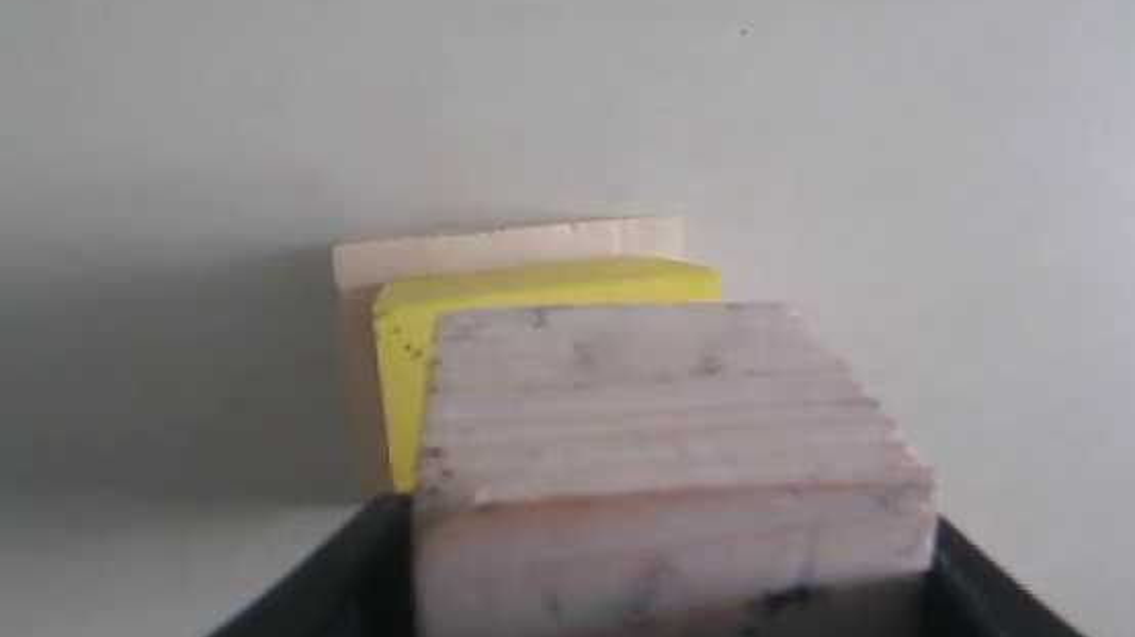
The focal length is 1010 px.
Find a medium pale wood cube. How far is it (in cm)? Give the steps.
Location: (677, 523)
Endpoints: (416, 574), (926, 566)
Span in the image = √((926 - 416)² + (574 - 566)²) = 510 px
Physical span ≈ 4.8 cm
Depth = focal length × physical span / span in the image = 1010 × 4.8 / 510 = 9.5 cm
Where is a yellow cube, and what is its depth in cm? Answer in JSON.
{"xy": [406, 308], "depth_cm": 16.5}
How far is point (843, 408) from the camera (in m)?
0.107
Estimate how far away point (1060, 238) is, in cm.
34.8
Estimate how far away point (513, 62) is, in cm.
30.0
